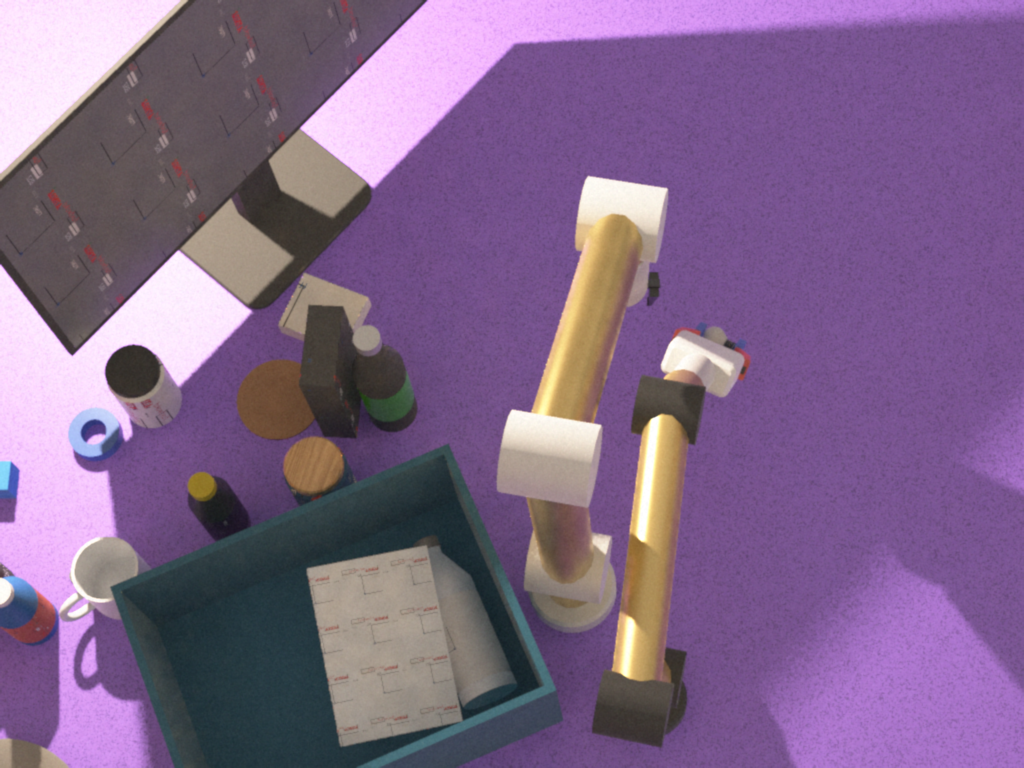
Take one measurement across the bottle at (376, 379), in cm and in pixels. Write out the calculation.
True size: about 5.9 cm
Opposite edges: (357, 387), (405, 369)
Apparent size = sqrt((405 - 357)^2 + (387 - 369)^2) = 51 px
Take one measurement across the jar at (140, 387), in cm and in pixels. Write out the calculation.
True size: about 6.8 cm
Opposite edges: (118, 402), (167, 370)
Apparent size = sqrt((167 - 118)^2 + (402 - 370)^2) = 59 px
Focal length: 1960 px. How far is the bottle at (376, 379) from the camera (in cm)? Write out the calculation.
Distance = focal length * true size / apparent size = 1960 * 5.9 / 51 = 226.7 cm
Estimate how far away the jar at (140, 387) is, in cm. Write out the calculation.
Distance = focal length * true size / apparent size = 1960 * 6.8 / 59 = 225.9 cm
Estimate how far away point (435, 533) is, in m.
2.31
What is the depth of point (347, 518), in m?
2.22
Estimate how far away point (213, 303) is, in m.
2.43
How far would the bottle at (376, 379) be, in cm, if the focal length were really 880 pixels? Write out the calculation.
Distance = focal length * true size / apparent size = 880 * 5.9 / 51 = 101.8 cm
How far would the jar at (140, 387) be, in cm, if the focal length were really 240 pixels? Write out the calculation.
Distance = focal length * true size / apparent size = 240 * 6.8 / 59 = 27.7 cm
